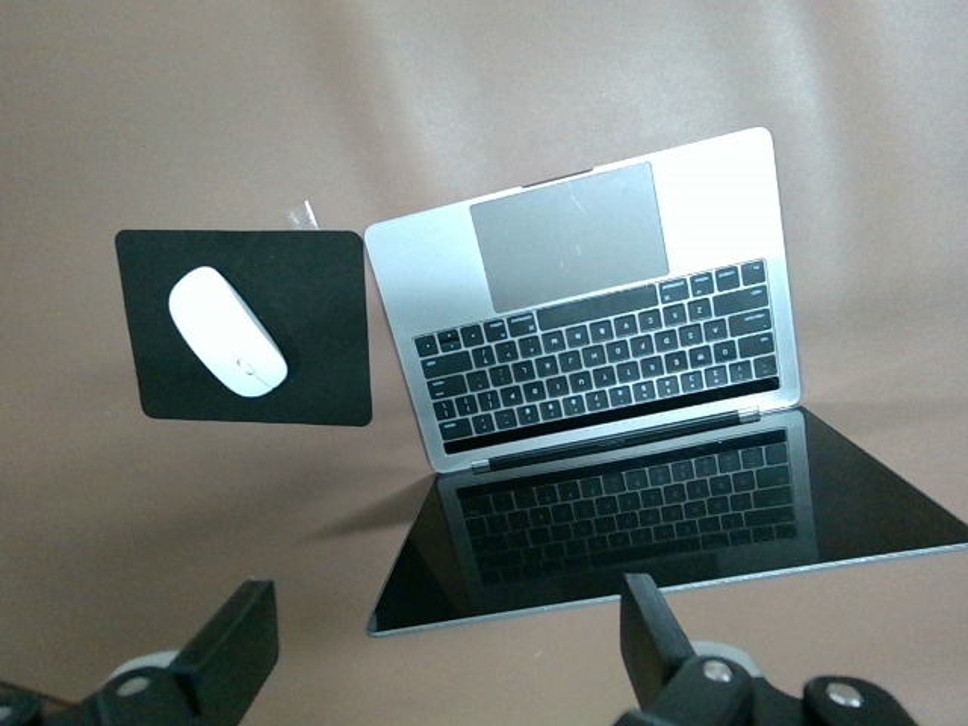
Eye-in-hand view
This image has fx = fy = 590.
If the arm jogs its gripper a bit to the left in the camera image, does that move it toward or away from the mouse?
Toward.
If the mouse is struck on the side facing toward the laptop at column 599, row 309, which way does it get knocked from the camera's view, right or left?
Left.
Would at least one of these be false in the camera view: 'the laptop is right of the gripper', 'the gripper is left of the laptop'?
No.
